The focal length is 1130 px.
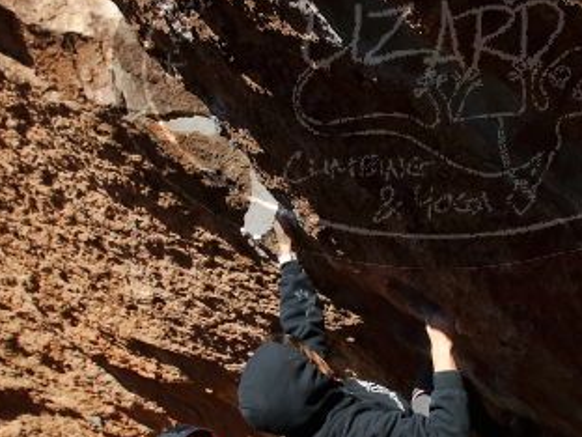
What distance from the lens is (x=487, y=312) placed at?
2849 mm

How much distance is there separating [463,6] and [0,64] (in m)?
1.89

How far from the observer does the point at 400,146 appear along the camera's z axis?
262 cm

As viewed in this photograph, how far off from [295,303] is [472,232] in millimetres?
897

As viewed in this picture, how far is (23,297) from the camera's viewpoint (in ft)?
15.2

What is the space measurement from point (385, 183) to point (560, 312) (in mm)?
532

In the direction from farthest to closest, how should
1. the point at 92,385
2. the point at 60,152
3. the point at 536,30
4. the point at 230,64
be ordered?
the point at 92,385, the point at 60,152, the point at 230,64, the point at 536,30

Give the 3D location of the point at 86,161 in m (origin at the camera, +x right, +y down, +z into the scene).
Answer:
(-0.64, -0.18, 3.68)

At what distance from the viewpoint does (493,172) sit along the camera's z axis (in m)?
2.47

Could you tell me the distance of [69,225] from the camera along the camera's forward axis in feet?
13.3

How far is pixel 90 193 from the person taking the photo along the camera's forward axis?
12.5 ft

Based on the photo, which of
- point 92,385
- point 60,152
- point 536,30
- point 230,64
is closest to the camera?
point 536,30

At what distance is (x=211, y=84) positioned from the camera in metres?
3.03

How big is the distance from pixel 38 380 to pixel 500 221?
301 cm

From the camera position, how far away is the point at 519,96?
2268 mm

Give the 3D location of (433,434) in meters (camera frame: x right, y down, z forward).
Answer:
(0.37, 0.56, 2.89)

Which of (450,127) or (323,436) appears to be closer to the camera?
(450,127)

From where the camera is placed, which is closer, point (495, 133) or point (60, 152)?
point (495, 133)

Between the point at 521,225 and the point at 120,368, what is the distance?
8.20 ft

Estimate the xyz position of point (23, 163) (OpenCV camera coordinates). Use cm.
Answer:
(-89, -18, 394)

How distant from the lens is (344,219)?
9.80 feet

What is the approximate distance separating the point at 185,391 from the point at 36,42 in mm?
1692
